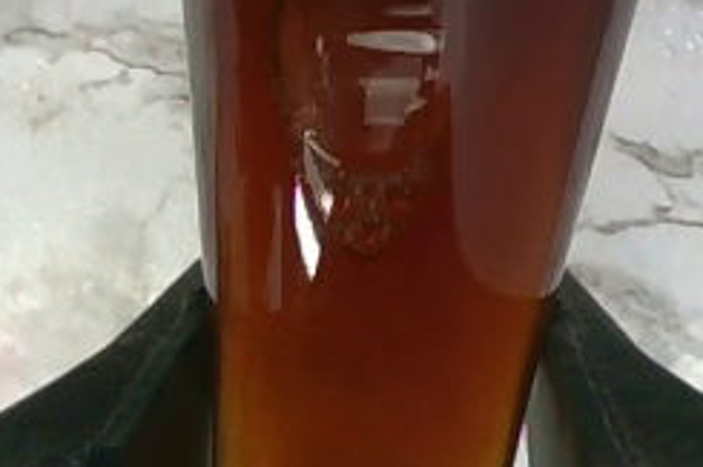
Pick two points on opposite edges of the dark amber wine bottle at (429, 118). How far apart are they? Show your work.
True size: about 4.2 cm
Endpoints: (190, 63), (589, 156)
Size in the image = sqrt((589 - 190)^2 + (156 - 63)^2) = 410 px
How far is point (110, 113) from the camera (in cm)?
32.2
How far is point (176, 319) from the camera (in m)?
0.118
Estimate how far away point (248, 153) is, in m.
0.111
